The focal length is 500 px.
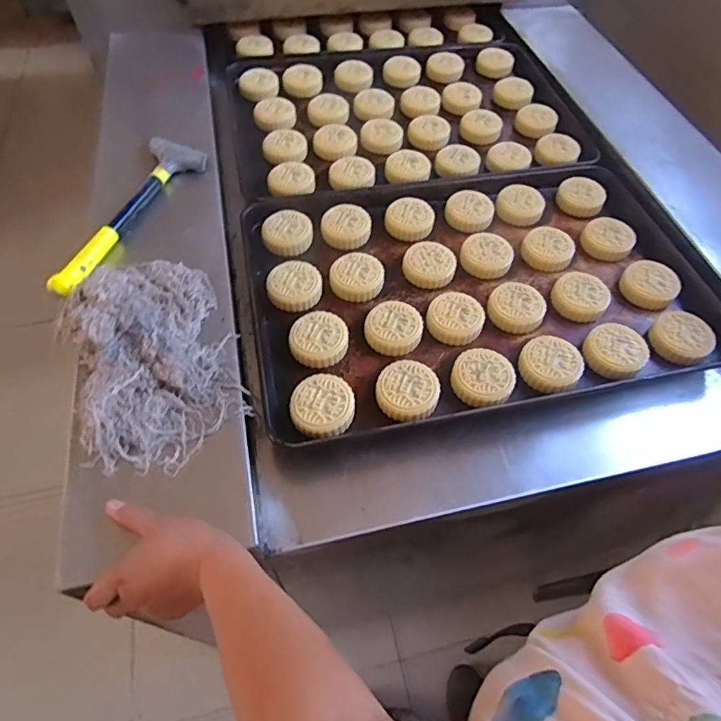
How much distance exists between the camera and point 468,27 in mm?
1056

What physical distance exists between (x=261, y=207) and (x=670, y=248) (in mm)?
589

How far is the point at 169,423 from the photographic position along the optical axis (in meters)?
0.527

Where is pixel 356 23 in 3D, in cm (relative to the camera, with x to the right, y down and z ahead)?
(-0.9, -72.0, 105.2)

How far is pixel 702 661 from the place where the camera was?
0.782ft

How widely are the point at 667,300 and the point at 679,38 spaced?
1367 mm

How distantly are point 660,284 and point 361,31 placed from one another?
0.823m

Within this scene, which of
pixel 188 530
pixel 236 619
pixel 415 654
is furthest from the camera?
pixel 415 654

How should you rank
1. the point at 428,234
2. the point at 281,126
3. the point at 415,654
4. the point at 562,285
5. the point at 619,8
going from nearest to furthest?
the point at 562,285, the point at 428,234, the point at 281,126, the point at 415,654, the point at 619,8

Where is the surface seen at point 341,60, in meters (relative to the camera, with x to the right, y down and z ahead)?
(-0.036, -0.583, 0.960)

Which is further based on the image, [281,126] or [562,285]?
[281,126]

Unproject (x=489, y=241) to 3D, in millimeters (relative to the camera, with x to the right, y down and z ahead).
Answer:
(184, -170, 710)

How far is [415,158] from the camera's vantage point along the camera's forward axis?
2.635ft

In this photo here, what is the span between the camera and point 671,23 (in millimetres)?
1487

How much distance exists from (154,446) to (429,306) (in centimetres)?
36.3

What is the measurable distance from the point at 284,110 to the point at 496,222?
0.416 meters

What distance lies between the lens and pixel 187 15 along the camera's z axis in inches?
38.23

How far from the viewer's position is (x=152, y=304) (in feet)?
1.831

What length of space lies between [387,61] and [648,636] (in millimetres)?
1000

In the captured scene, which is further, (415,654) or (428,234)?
(415,654)

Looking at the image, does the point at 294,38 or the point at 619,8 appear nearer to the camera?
the point at 294,38

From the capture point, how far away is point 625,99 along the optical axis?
2.907 feet

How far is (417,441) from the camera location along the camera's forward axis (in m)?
0.592
